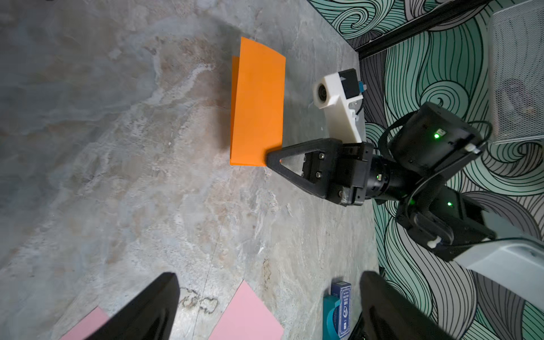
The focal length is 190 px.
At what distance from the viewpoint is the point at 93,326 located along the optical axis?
139 mm

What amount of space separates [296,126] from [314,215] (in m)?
0.162

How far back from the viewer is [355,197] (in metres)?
0.213

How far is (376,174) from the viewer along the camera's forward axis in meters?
0.229

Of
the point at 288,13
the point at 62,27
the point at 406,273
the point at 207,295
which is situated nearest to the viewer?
the point at 62,27

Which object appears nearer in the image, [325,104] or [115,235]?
[115,235]

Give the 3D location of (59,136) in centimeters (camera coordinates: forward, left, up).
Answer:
(13.4, 14.7, 2.4)

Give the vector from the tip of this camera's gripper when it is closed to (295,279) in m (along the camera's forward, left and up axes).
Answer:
(0.217, -0.044, -0.113)

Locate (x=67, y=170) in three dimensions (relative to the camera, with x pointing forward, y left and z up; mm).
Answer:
(135, 143, 2)

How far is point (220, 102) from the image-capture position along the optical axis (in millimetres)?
233

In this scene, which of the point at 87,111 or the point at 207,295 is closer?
the point at 87,111

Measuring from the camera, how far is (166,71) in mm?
189

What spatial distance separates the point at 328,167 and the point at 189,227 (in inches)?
6.61

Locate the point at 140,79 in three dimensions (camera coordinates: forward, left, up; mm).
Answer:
(173, 116, 80)

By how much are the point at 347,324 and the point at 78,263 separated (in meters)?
0.458

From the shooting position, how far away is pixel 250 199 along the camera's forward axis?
0.831 ft

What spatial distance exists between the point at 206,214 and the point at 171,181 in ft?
0.162

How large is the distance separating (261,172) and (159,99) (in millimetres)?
145

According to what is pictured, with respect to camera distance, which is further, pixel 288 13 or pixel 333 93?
pixel 288 13

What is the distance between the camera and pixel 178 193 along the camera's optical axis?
7.37 inches

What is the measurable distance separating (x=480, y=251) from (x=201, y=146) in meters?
0.341

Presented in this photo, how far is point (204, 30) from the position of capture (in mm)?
223

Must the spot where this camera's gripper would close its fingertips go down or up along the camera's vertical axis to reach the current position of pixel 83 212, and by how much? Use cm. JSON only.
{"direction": "up", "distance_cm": 2.4}

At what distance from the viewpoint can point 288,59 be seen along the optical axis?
1.117 feet

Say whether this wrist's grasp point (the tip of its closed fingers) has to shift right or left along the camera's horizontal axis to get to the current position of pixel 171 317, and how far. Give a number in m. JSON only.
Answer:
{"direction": "left", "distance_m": 0.045}

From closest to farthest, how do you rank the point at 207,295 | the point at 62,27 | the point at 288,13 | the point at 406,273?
the point at 62,27
the point at 207,295
the point at 288,13
the point at 406,273

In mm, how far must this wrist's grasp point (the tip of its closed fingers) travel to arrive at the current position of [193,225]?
127
